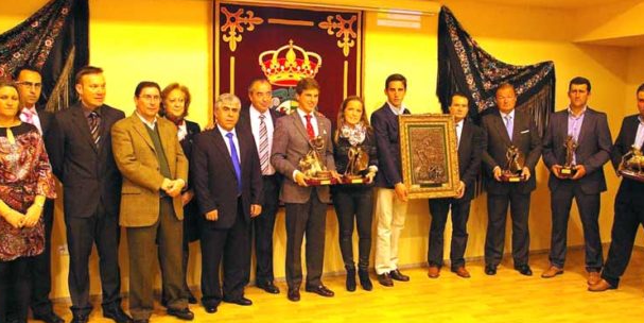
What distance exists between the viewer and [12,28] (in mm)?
4096

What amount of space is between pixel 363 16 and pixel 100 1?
6.49 feet

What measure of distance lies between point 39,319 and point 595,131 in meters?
4.17

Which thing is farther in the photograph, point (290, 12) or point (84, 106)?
point (290, 12)

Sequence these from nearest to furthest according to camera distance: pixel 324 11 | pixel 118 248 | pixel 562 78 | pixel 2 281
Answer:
pixel 2 281
pixel 118 248
pixel 324 11
pixel 562 78

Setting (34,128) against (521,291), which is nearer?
(34,128)

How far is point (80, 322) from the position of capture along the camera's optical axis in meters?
3.75

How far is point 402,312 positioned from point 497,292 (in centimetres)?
90

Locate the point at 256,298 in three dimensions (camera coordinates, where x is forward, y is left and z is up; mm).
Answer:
(4460, 463, -959)

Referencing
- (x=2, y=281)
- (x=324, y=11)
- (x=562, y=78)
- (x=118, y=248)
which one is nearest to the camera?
(x=2, y=281)

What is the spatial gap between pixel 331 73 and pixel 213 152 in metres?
1.38

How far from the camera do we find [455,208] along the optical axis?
5.09 metres

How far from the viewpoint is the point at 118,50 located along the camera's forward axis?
14.4ft

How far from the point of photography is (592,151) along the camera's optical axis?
494 centimetres

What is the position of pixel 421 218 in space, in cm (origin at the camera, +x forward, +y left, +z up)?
(542, -85, -48)

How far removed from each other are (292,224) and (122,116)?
4.41ft

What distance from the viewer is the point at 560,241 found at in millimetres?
5117

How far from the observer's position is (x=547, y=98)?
5.78 meters

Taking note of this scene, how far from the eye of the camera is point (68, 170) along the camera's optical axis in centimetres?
367

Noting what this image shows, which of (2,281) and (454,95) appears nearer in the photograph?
(2,281)

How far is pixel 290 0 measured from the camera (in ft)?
15.4

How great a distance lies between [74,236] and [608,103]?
16.5 ft

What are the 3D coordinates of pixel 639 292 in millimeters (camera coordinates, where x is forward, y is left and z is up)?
(4715, -2360, -975)
